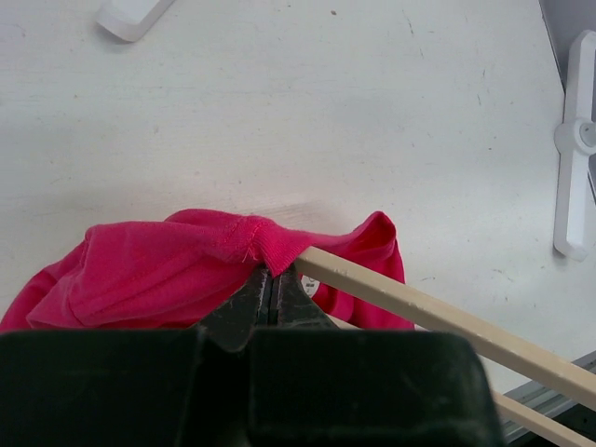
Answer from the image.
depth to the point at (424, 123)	0.45 m
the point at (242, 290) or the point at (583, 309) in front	The point at (242, 290)
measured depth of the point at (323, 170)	0.39 m
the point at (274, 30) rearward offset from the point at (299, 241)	0.25 m
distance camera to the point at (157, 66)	0.34 m
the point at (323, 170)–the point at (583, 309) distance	0.43 m
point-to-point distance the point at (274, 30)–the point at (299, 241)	0.33 m
